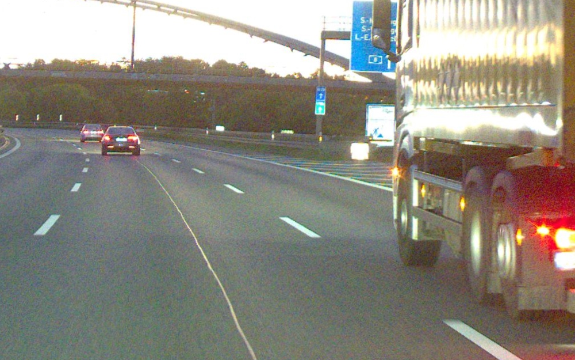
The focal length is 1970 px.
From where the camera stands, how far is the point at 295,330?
14428mm

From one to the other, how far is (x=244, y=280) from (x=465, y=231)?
2173 mm

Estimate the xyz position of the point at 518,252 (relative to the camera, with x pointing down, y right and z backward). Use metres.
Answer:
(0.57, 1.84, -15.84)

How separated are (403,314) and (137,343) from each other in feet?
9.77

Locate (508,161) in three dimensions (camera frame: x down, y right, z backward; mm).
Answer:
(-169, 2037, -18264)

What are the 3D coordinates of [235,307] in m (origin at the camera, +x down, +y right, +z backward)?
(1.04, -0.43, -16.12)

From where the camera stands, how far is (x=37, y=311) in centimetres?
1589

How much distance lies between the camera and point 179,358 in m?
12.8

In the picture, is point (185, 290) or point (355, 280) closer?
point (185, 290)

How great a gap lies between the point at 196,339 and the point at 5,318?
6.83 feet

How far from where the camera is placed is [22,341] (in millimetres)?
13597

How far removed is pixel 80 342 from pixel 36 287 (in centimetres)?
436

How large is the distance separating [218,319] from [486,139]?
2.99 metres

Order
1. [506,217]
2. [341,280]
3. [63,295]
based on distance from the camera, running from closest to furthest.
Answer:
[506,217] → [63,295] → [341,280]

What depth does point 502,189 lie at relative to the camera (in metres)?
16.1

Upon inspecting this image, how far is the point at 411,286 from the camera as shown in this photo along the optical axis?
18275mm

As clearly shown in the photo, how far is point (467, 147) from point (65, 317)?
4613mm

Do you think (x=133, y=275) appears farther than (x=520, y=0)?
Yes

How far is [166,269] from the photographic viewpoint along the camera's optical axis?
67.0 feet

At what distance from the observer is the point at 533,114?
1452cm

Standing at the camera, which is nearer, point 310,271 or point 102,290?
point 102,290

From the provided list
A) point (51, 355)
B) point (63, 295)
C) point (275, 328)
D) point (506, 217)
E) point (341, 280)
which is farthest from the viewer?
point (341, 280)

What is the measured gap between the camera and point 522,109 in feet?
49.1
